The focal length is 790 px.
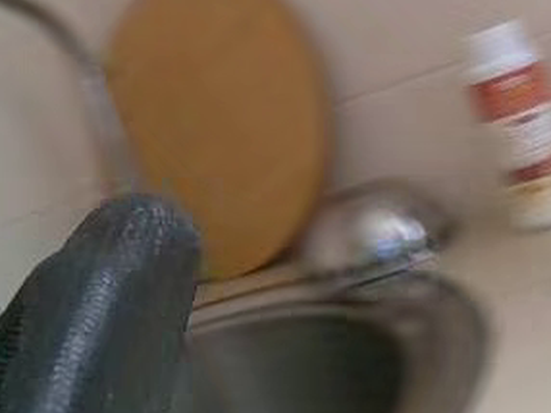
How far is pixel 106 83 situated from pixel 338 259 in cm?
34.9

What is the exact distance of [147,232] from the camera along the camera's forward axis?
90mm

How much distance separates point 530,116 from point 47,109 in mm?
476

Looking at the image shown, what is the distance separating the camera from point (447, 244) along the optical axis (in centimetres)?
51.5

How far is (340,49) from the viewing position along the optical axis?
25.41 inches

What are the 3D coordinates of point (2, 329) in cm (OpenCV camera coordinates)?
(-2.4, 1.1, 7.2)

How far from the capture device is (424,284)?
47.4 cm

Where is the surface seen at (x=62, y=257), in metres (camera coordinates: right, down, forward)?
(-0.021, 0.005, 0.082)

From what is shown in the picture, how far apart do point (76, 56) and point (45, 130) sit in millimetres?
74

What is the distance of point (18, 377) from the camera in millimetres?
66

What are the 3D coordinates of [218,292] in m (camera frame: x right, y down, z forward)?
(-0.047, 0.071, 0.676)

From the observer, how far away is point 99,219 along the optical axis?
9.2cm

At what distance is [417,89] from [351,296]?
17.6 centimetres

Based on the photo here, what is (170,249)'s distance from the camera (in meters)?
0.095

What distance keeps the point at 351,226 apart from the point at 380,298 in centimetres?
6.2

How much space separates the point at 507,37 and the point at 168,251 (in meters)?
0.425

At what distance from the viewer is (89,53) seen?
76.0 cm

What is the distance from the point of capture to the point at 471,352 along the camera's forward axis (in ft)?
1.165
